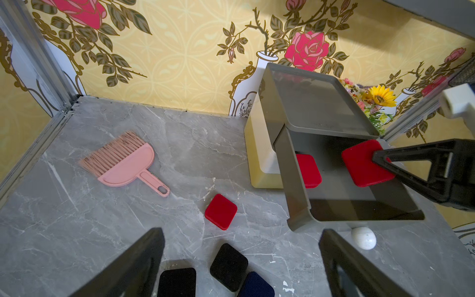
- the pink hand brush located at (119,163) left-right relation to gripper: left
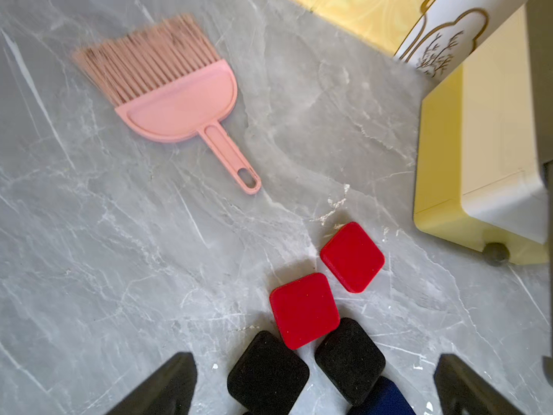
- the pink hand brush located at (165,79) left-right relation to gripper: left
